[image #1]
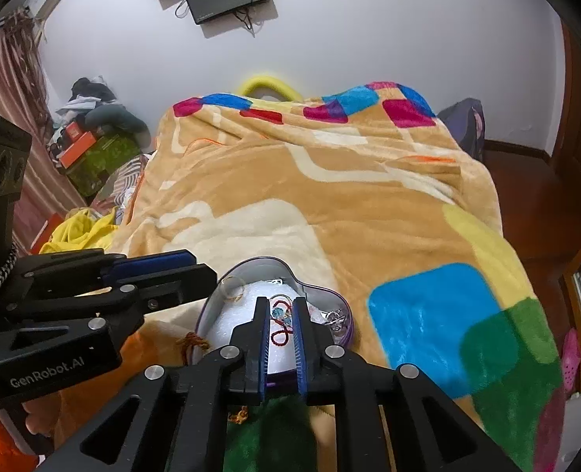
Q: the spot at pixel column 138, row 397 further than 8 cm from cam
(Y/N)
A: N
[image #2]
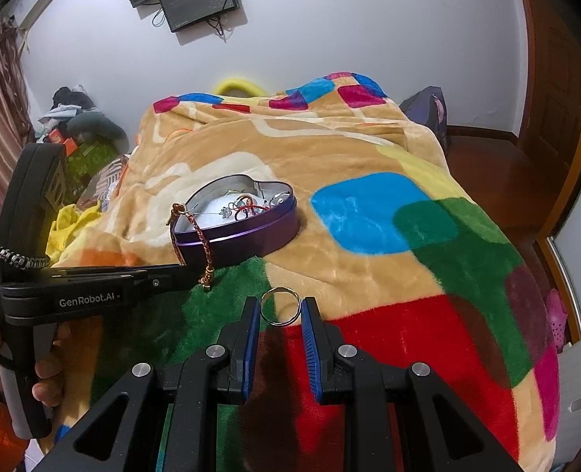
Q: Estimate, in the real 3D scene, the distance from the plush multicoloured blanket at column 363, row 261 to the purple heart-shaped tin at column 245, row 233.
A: Close to 8.2 cm.
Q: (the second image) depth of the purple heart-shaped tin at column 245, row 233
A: I'd say 16.5 cm.
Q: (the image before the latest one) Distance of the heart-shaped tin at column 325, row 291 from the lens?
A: Somewhere near 15.0 cm.
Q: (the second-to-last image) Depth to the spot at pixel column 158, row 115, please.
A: 131.8 cm or so.
